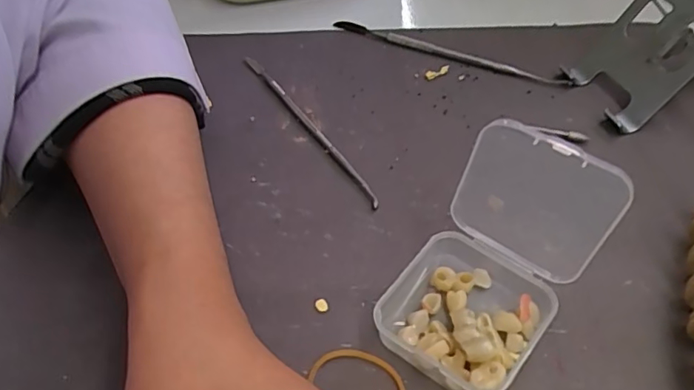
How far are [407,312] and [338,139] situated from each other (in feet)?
0.365

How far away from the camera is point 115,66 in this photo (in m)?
0.230

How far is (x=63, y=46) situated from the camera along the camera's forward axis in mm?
234

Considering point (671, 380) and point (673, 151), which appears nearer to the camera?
point (671, 380)

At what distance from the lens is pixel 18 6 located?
22.9 centimetres

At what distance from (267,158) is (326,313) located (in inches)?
3.93

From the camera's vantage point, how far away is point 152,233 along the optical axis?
0.605ft

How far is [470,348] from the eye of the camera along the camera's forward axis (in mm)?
194

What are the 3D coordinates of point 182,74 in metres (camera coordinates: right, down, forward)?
(-0.078, -0.057, 0.250)

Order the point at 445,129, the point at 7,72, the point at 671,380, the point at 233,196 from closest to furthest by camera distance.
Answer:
the point at 671,380
the point at 7,72
the point at 233,196
the point at 445,129

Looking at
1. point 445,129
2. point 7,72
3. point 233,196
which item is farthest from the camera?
point 445,129

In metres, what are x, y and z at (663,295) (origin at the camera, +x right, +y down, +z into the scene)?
(0.133, 0.042, 0.223)

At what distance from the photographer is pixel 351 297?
0.225 meters

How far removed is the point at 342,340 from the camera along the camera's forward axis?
213mm

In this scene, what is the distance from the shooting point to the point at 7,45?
0.224 m

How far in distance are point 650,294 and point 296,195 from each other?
0.165 meters

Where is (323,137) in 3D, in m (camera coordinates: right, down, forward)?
(-0.013, -0.031, 0.288)

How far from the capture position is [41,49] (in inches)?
9.28

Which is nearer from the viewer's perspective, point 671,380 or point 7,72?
point 671,380

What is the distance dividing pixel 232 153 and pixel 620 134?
210 millimetres

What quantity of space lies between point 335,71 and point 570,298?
19.0cm

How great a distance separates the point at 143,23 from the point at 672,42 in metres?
0.270

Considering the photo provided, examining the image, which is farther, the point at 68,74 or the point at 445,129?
the point at 445,129
